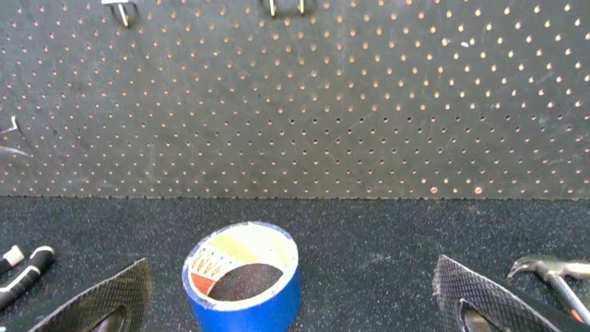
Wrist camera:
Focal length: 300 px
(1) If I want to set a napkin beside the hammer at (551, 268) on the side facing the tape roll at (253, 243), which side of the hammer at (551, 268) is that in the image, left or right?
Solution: left
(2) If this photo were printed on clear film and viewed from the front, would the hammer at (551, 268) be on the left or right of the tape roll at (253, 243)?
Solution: right
